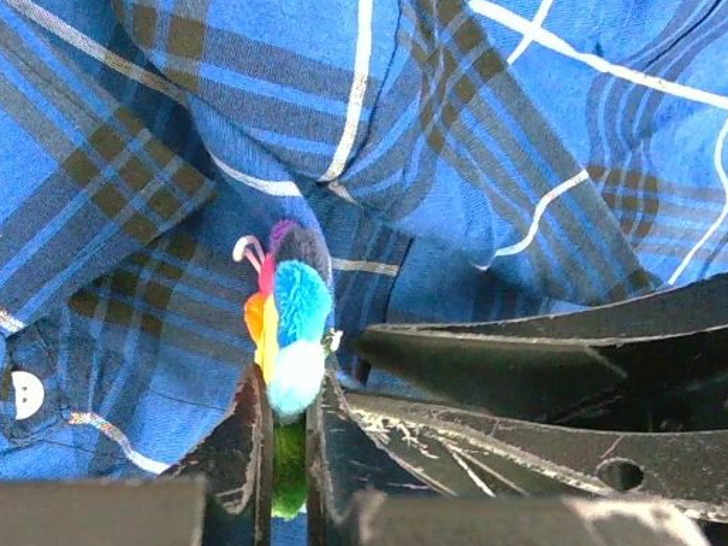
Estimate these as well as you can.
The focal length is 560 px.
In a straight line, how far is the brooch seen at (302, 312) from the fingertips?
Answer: 3.7 centimeters
